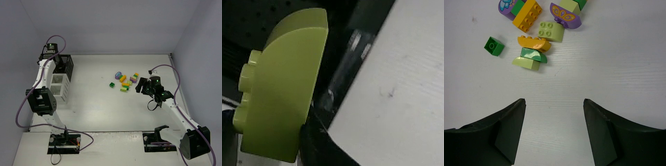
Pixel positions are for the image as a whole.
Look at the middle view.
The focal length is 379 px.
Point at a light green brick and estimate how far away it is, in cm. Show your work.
Location: (282, 81)
Opposite edges: (258, 156), (294, 12)
Apparent size = √((294 − 258)² + (156 − 12)²) = 148 px
True size ≈ 5.1 cm
Depth = focal length × true size ÷ apparent size = 379 × 5.1 ÷ 148 = 13.1 cm
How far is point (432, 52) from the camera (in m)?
0.318
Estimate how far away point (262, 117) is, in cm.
12.4
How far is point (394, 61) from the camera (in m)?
0.320
